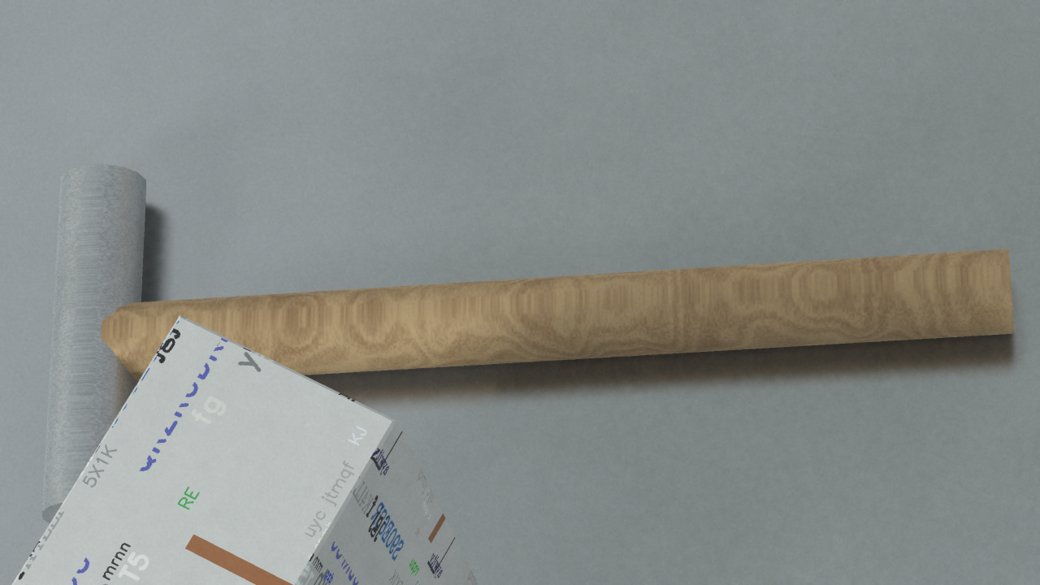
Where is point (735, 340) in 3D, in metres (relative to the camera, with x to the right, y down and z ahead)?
(0.064, 0.014, 1.046)

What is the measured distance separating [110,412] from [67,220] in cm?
6.6

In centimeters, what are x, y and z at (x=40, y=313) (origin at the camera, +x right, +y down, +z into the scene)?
(-14.9, 0.6, 110.2)

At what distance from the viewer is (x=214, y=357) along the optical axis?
3.003 ft

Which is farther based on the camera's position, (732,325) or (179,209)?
(179,209)

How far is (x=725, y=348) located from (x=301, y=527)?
7.91 inches

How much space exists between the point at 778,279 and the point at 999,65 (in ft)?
0.349

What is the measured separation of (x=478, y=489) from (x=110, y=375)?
116 mm

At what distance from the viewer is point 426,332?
1054 millimetres

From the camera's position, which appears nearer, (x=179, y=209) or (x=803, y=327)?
(x=803, y=327)

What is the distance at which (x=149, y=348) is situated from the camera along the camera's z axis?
3.495ft

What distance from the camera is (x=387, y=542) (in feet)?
3.062

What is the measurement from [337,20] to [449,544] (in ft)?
0.715

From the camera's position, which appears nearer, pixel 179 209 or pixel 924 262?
pixel 924 262

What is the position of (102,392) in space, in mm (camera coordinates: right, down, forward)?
(-125, 30, 1061)

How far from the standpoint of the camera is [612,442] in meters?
1.057

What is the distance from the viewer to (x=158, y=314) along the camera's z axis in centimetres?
106.8

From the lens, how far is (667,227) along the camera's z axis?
42.59 inches

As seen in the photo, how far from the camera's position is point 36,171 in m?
1.122

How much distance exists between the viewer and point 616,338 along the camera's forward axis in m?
1.048

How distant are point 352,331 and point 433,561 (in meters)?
0.107
